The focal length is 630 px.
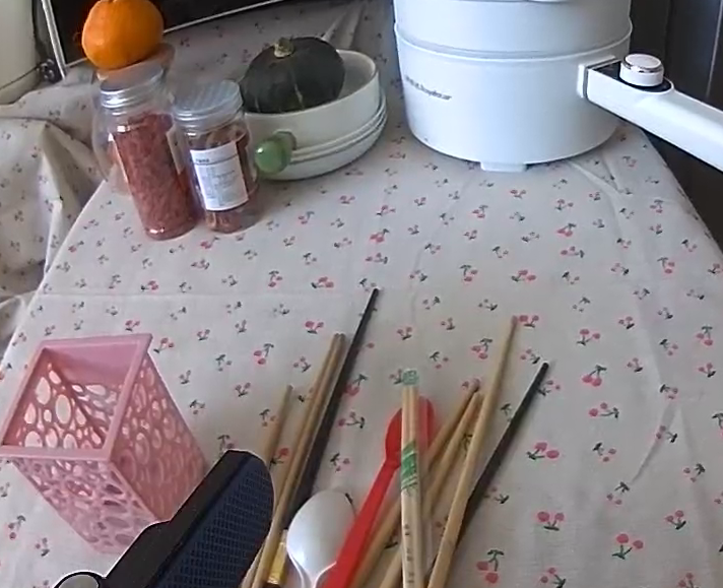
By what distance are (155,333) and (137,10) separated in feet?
1.00

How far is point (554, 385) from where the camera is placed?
36.7 centimetres

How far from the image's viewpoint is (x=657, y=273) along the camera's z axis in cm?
42.2

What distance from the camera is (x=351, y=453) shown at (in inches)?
14.04

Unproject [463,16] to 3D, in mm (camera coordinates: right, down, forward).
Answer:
(71, -217, 454)

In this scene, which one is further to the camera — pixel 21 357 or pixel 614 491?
pixel 21 357

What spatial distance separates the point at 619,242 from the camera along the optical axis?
17.95 inches

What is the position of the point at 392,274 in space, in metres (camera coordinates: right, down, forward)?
(0.023, -0.014, 0.470)

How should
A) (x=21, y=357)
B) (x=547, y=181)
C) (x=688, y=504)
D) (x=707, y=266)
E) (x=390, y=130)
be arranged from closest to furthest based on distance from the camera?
(x=688, y=504) < (x=707, y=266) < (x=21, y=357) < (x=547, y=181) < (x=390, y=130)

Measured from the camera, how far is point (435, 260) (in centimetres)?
47.4

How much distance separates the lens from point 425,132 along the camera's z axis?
1.857ft

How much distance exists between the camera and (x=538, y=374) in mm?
372

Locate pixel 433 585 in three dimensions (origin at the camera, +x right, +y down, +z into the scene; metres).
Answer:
(0.027, 0.137, 0.272)

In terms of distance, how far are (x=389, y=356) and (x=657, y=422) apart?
17.5 cm

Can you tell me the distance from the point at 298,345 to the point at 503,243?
0.584 ft

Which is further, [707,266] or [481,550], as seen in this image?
[707,266]

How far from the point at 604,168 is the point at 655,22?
8.37 inches

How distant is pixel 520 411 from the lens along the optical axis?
354 millimetres

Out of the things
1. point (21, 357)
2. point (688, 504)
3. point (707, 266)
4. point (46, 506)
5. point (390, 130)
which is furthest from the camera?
point (390, 130)

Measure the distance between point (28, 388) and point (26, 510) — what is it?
117 millimetres

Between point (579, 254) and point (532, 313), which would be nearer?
point (532, 313)

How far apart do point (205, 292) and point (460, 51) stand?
0.916 feet

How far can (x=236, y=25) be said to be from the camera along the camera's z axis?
2.298ft
